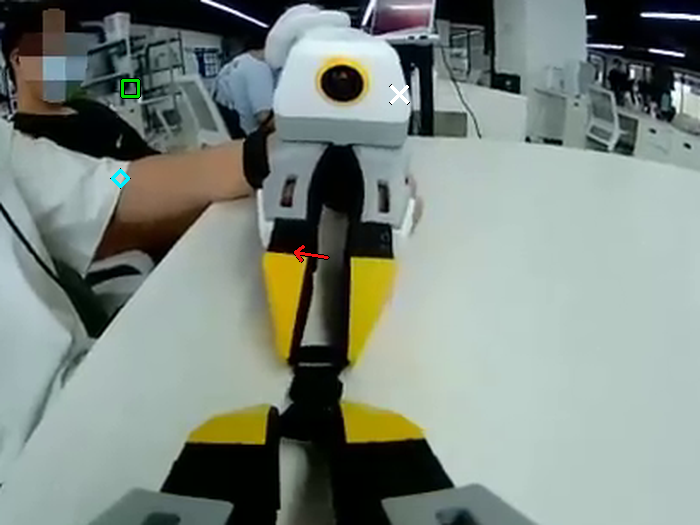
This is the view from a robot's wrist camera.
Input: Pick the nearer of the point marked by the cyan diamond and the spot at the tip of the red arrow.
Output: spot at the tip of the red arrow
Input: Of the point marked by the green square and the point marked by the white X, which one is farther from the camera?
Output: point marked by the green square
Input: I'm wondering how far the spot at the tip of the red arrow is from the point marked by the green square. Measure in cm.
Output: 570.4
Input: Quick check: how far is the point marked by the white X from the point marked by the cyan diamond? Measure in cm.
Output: 32.8
